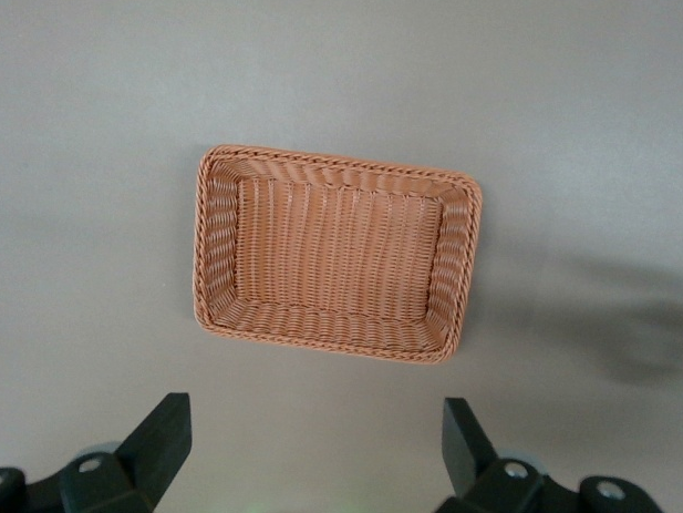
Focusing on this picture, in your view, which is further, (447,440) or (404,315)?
(404,315)

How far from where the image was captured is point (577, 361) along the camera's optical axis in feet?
1.97

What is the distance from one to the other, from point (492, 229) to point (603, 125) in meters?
0.19

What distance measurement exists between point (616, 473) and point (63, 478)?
2.493 ft

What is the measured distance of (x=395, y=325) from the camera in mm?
598

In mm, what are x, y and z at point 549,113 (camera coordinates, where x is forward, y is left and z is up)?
(541, -264, 182)

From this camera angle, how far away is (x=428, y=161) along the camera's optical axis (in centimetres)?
56.1

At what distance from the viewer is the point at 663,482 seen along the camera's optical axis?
0.63m

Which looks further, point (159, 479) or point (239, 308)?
point (239, 308)

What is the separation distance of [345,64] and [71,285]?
498mm

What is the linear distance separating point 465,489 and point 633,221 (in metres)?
0.58

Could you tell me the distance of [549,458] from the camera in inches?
24.89

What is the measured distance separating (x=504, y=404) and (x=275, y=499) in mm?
386

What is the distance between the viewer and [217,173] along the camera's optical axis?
1.766ft

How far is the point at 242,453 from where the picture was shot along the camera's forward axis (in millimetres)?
662

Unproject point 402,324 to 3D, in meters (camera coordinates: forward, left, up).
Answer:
(0.601, -0.085, -0.095)

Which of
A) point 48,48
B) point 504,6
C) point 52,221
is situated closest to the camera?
point 504,6

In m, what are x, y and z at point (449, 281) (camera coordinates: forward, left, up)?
(0.549, -0.139, -0.033)

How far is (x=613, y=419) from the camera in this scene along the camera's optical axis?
0.61 m

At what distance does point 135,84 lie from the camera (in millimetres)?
564

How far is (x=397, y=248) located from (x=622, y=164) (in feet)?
1.01

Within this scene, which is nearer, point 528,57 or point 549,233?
point 528,57

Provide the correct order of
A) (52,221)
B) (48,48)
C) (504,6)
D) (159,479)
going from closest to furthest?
(159,479) < (504,6) < (48,48) < (52,221)
